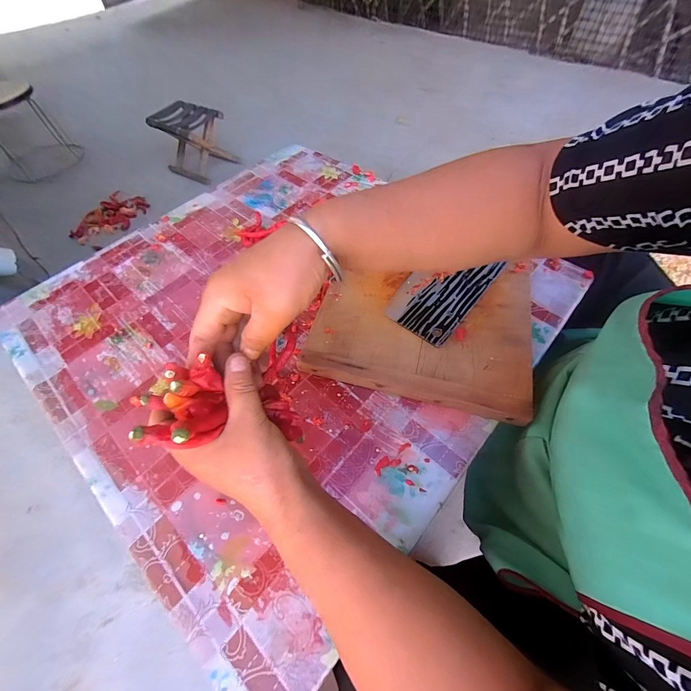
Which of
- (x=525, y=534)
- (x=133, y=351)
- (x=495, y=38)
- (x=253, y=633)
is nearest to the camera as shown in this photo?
(x=253, y=633)

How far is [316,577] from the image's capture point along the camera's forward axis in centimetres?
20.2

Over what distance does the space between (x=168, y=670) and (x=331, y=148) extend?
6.469 feet

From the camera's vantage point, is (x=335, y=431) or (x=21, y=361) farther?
(x=21, y=361)

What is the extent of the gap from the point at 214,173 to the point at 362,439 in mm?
1474

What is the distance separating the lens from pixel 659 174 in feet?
0.591

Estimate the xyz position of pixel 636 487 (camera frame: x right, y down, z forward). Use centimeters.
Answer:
(14.6, 7.1, 16.1)

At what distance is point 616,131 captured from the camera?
20.7cm

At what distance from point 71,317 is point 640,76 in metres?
2.640

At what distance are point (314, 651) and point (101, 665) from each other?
0.791 feet

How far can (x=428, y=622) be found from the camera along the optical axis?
0.649ft

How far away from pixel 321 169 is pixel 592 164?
1.765 feet

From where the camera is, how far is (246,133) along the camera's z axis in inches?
72.33

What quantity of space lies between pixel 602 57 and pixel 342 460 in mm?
2651

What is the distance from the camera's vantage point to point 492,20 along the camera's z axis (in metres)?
2.003

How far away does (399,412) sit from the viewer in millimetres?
366

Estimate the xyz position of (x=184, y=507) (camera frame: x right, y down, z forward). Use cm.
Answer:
(-16.3, 16.4, 32.5)

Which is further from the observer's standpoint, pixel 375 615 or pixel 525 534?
pixel 525 534

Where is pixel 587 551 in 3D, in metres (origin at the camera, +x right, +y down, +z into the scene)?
(0.144, 0.122, 0.191)

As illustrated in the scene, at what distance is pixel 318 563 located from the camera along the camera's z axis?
0.205 m

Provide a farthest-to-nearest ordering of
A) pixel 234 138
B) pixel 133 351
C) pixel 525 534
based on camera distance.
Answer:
pixel 234 138 > pixel 133 351 > pixel 525 534

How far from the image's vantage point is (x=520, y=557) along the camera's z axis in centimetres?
30.8

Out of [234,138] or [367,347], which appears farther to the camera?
[234,138]
